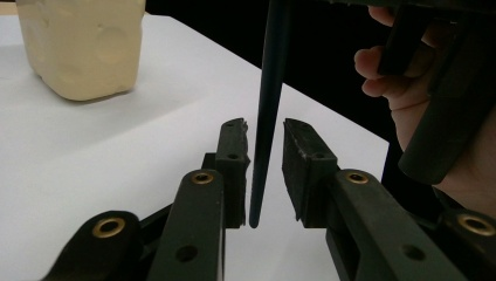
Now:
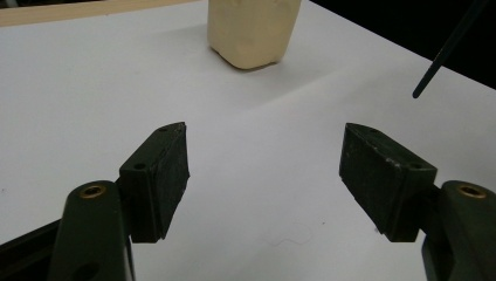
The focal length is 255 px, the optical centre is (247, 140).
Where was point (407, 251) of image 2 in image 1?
out of view
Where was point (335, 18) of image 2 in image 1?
[210, 44]
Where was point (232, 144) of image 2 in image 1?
[28, 205]
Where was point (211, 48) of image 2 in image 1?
[36, 74]
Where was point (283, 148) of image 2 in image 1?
[108, 199]
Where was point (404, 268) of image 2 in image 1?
out of view
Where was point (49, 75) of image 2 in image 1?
out of view
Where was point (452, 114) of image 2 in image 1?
hidden
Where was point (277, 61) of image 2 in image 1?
[128, 90]
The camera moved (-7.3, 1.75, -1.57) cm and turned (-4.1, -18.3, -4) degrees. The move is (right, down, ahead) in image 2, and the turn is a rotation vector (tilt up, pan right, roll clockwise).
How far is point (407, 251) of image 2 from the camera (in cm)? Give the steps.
Match in image 1: out of view, so can't triangulate
Depth by eye ≈ 17.9 cm
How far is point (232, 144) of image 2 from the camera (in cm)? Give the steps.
Match in image 1: (28, 205)
Lens distortion: small
Without the rotation = (28, 205) rotated by (4.1, 18.3, 4) degrees = (141, 166)
Shift in x = 141 - 232 = -91 px
Pixels from centre = 141 - 247 = -106 px
Depth = (focal length · move right - pixels from centre · move ahead) / shift = (255 · (-7.3) - (-106) · (-1.57)) / (-91) = (-1861.5 - 166.42) / (-91) = -2027.92 / (-91) = 22.3 cm
